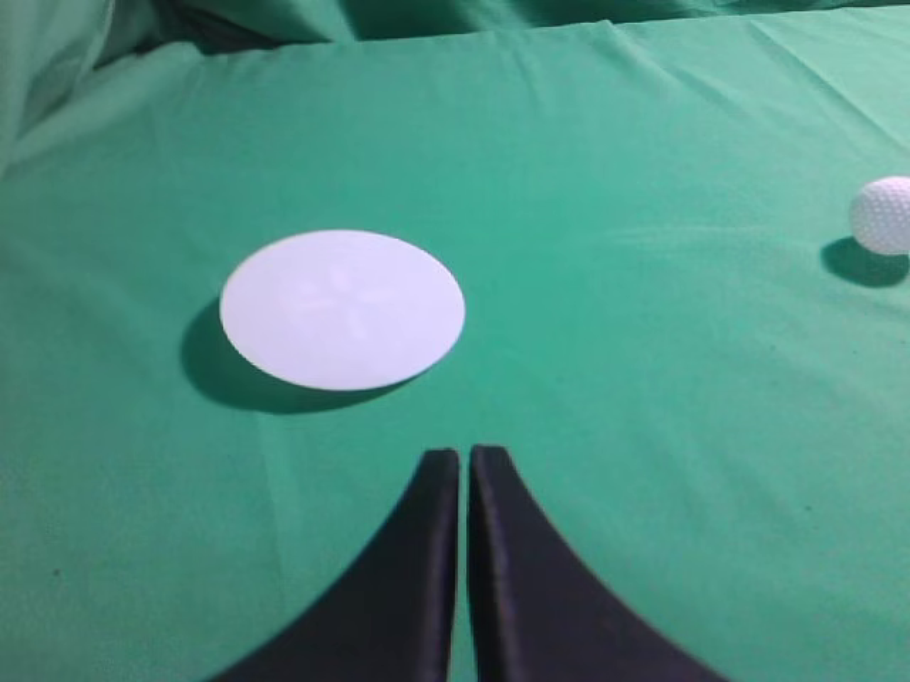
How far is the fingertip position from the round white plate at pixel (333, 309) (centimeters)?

23.0 cm.

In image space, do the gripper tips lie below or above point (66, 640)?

Above.

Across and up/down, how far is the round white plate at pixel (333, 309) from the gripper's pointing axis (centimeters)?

6.3 cm to the left, 4.5 cm down.

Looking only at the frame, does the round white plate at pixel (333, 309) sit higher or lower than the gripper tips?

Higher.

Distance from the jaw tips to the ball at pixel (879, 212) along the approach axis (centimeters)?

24.0 cm.

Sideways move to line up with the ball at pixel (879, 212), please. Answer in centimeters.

20.3 cm to the right.

